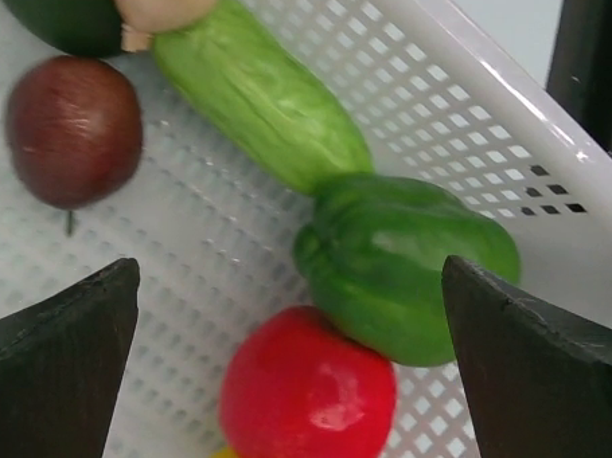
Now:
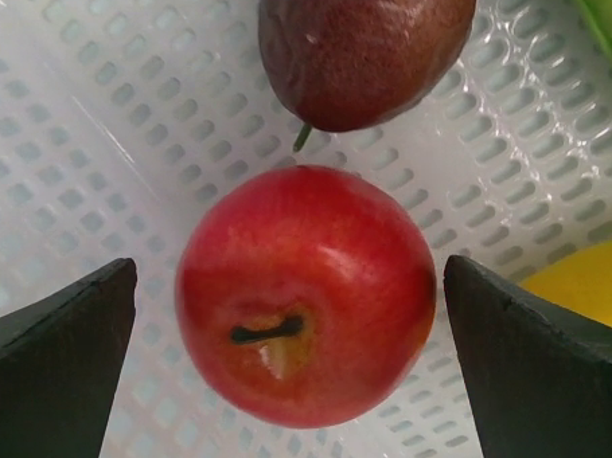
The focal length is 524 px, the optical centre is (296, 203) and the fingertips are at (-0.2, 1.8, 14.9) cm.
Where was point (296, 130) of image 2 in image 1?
[58, 222]
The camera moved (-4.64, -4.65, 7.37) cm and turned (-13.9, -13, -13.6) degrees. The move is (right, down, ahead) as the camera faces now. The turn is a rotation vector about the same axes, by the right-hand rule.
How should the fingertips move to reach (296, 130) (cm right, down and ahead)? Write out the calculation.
Same point in image 1: (58, 222)
Lens distortion: small
Corrected for the turn = (58, 222) rotated by (13.9, 13, 13.6) degrees = (201, 56)
Disparity in x = 201 − 296 = -95 px
Pixels from centre = 201 − 296 = -95 px
Depth = (focal length × move right − pixels from centre × move ahead) / disparity = (524 × (-4.64) − (-95) × 7.37) / (-95) = (-2431.36 − (-700.15)) / (-95) = -1731.21 / (-95) = 18.2 cm
Right of the camera = (x − centre x) × depth / focal length = (296 − 296) × 18.2 / 524 = 0.0 cm
Down from the camera = (y − centre y) × depth / focal length = (130 − 203) × 18.2 / 524 = -2.5 cm
Offset = (right, down, depth) − fingertips = (0.0, -2.5, 18.2) − (-0.2, 1.8, 14.9) = (0.2, -4.3, 3.3) cm
Would closing now pinch that exact spot? no
